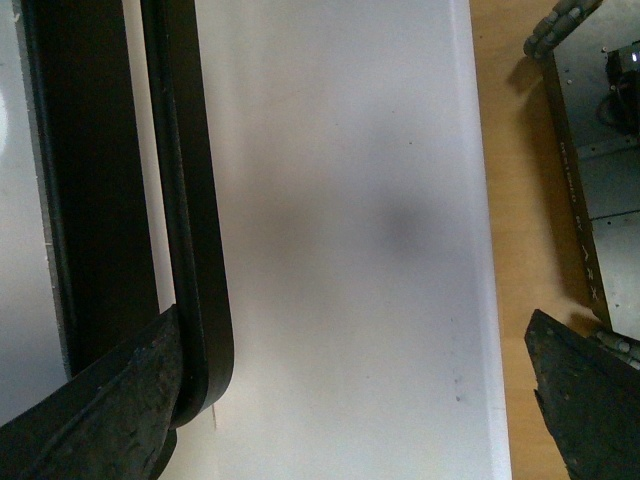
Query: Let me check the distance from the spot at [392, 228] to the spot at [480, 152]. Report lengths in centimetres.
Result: approx. 6.4 cm
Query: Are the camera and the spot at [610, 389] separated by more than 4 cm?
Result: yes
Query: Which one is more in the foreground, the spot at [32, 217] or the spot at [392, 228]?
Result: the spot at [32, 217]
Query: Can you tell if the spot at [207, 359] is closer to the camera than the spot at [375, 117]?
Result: yes
